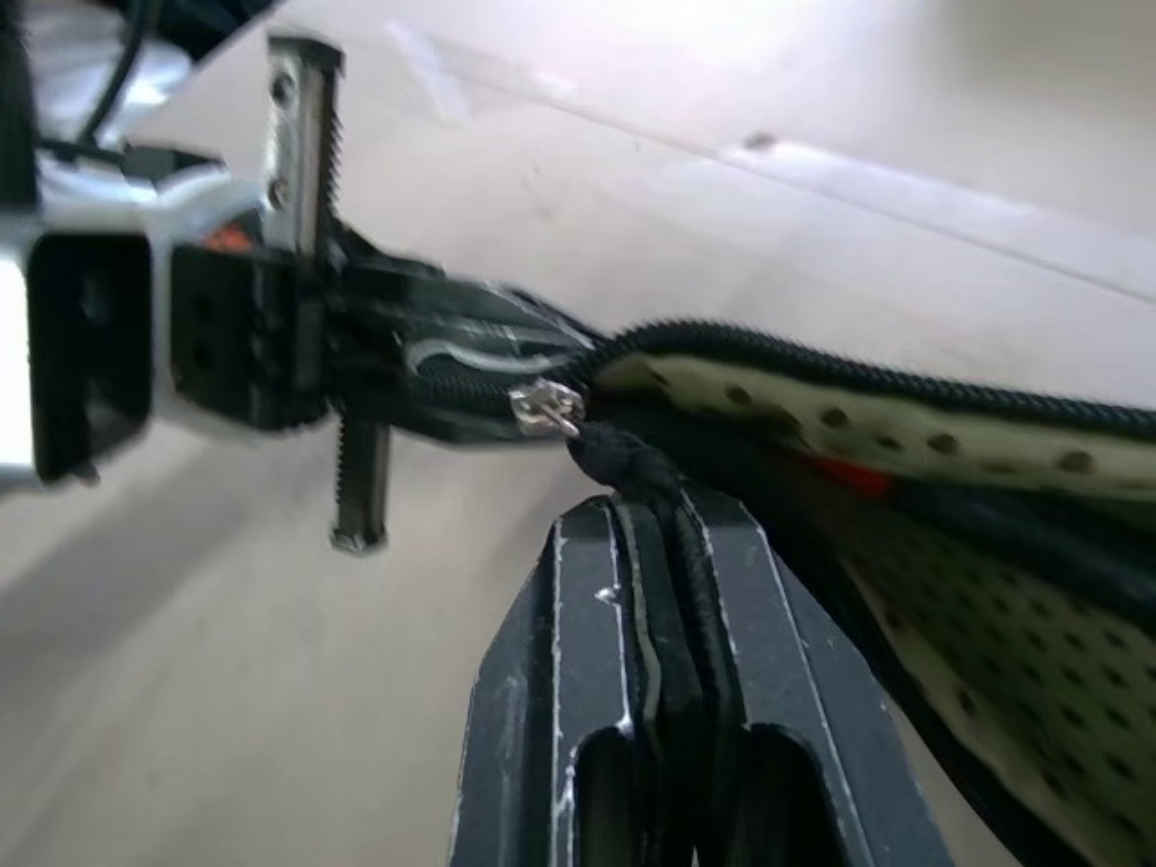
Query: Estimate the camera's range to the metal zipper slider. Roughly is fine. Reply in plain English.
Result: The metal zipper slider sits about 12 cm away.
